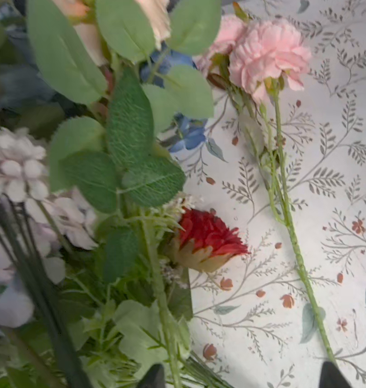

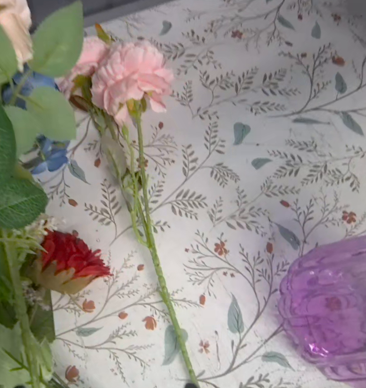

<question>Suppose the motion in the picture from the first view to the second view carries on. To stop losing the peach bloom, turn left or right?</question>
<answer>left</answer>
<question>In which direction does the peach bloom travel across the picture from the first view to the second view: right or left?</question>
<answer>left</answer>
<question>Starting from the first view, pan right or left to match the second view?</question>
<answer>right</answer>
